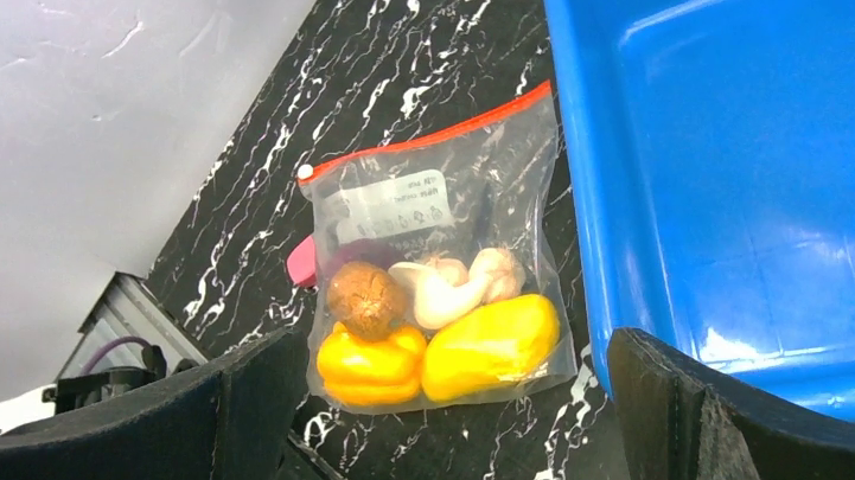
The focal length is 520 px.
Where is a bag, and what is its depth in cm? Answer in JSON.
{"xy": [444, 332], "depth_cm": 38.9}
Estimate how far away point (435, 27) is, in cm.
57.7
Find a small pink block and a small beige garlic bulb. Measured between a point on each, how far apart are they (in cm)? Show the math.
Small pink block: at (300, 261), depth ≈ 52.5 cm
Small beige garlic bulb: at (496, 263), depth ≈ 42.4 cm
Gap across the image ≈ 19.8 cm
Depth gap = 52.5 - 42.4 = 10.1 cm
Straight-line distance = sqrt(gap across the image^2 + depth gap^2) = sqrt(19.8^2 + 10.1^2) = 22.2 cm
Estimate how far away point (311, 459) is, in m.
0.475
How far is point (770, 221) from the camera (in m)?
0.365
